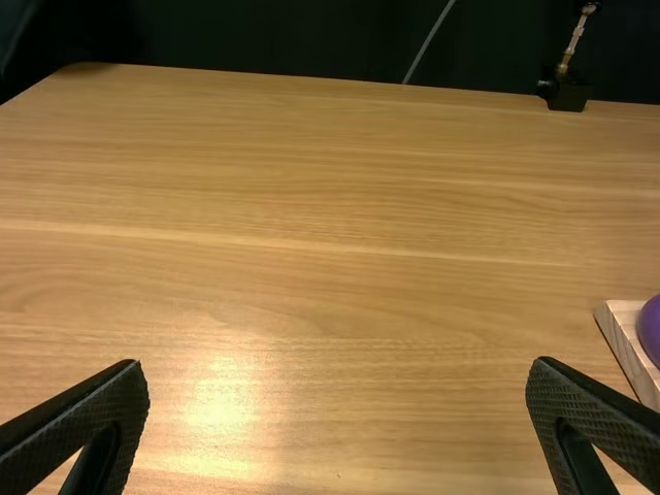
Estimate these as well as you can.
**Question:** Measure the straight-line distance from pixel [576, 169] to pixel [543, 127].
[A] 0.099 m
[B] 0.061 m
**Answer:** A

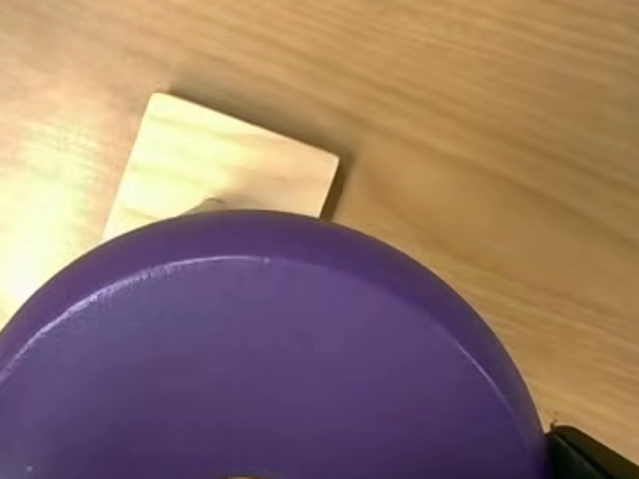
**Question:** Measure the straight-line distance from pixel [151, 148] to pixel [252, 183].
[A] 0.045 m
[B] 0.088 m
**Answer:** A

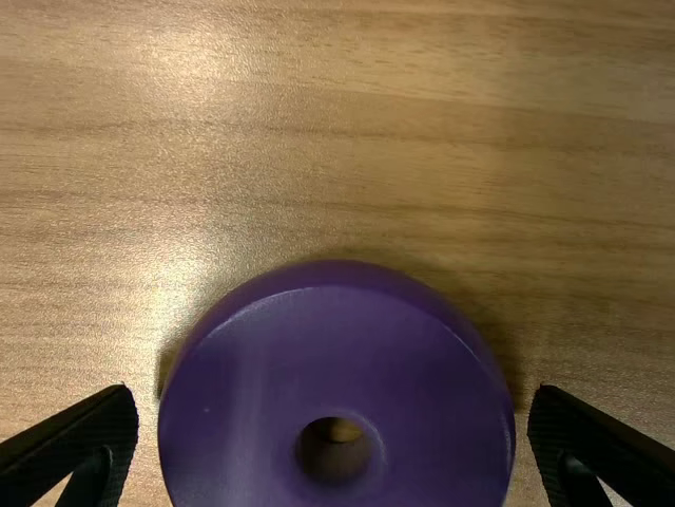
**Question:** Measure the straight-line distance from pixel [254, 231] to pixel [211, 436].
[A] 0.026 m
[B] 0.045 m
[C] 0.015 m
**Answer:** B

